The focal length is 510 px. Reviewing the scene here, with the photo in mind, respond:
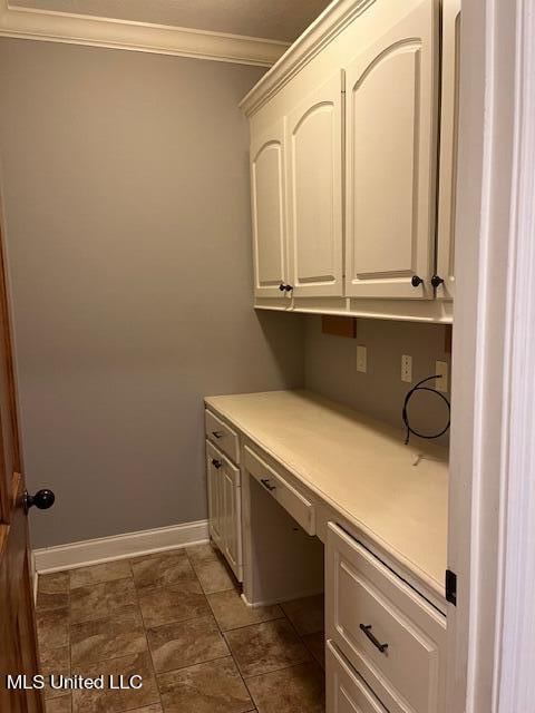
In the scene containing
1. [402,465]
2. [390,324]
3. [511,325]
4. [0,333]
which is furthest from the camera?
[390,324]

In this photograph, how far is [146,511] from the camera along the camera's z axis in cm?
281

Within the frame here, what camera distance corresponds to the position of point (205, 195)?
271cm

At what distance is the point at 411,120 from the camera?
1363 millimetres

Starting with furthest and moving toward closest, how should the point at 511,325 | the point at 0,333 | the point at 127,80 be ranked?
the point at 127,80 → the point at 0,333 → the point at 511,325

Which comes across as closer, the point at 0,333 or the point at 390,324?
the point at 0,333

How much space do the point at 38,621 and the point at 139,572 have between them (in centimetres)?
53

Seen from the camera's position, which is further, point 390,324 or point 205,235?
point 205,235

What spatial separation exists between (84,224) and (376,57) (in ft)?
5.29

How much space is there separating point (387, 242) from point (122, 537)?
215 centimetres

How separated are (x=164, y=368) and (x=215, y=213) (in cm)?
88

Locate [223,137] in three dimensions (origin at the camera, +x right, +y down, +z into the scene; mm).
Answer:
(-234, -1164, 2711)

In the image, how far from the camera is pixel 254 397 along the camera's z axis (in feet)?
9.28

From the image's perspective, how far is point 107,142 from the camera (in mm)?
2520

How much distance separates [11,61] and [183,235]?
1.08 m

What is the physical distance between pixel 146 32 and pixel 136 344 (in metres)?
1.53

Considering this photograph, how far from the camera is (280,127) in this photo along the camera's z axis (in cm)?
220

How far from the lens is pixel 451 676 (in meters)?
0.76

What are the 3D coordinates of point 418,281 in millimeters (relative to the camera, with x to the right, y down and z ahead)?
(410, -204, 1385)

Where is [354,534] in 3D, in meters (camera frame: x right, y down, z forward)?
(0.22, 0.44, 1.27)

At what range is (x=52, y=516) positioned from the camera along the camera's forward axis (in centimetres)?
263

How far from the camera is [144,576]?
8.50 ft
